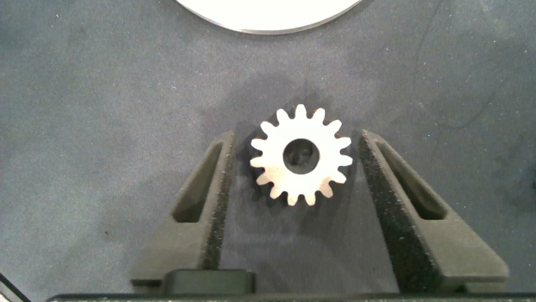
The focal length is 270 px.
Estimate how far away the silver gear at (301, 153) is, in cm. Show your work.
Real size ≈ 3.7 cm
Endpoints: (301, 105), (301, 194)
Size in pixels = 194 - 105 = 89 px
Distance = focal length * real size / size in pixels = 270 * 3.7 / 89 = 11.2 cm
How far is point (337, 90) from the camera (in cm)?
13.1
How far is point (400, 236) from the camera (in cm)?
8.2
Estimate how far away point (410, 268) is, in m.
0.076
